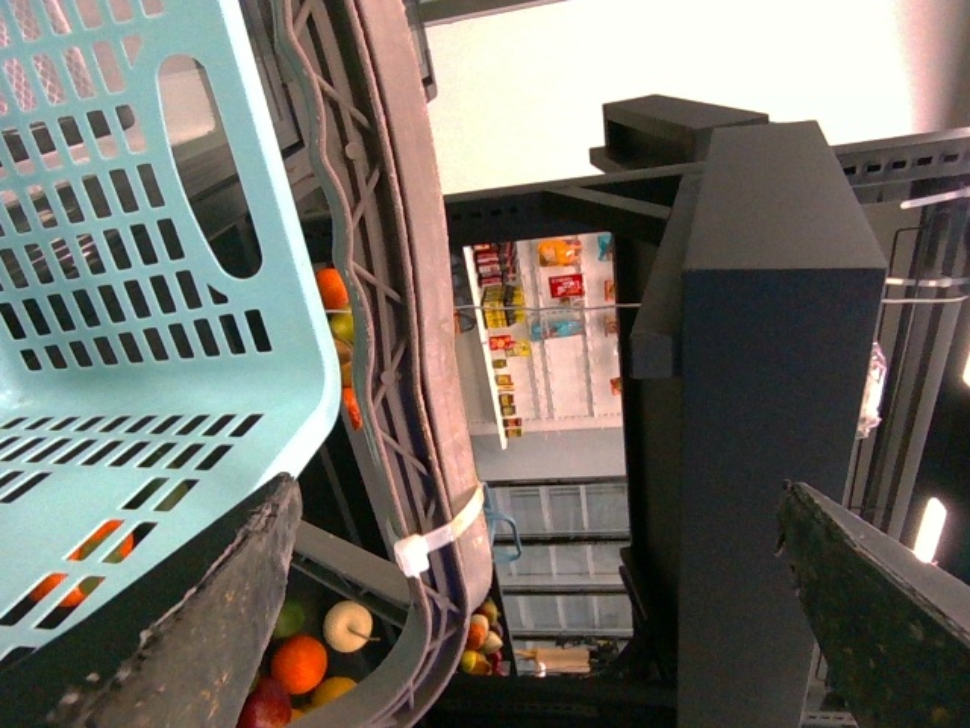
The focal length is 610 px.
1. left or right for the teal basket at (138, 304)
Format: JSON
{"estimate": "left"}
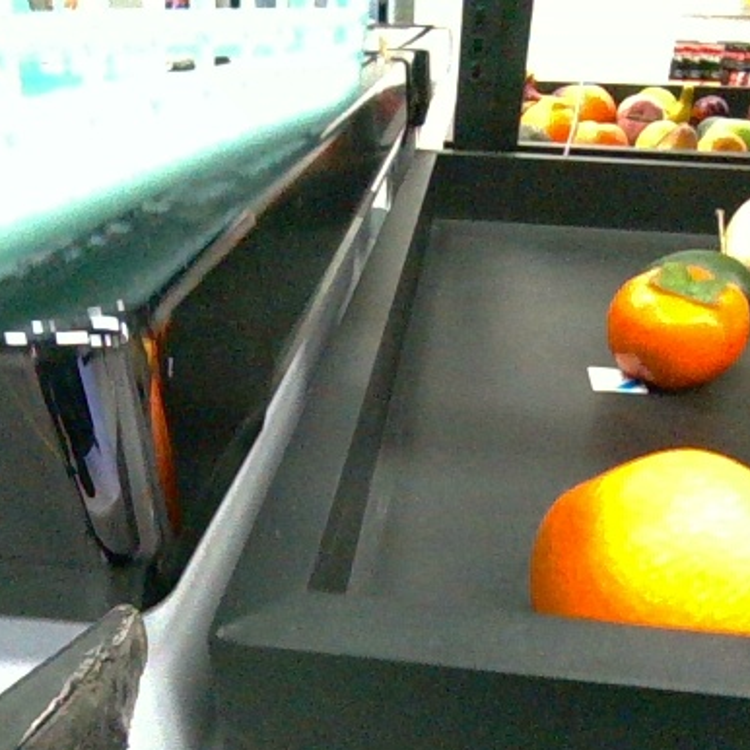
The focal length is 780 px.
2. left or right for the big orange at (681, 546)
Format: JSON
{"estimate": "right"}
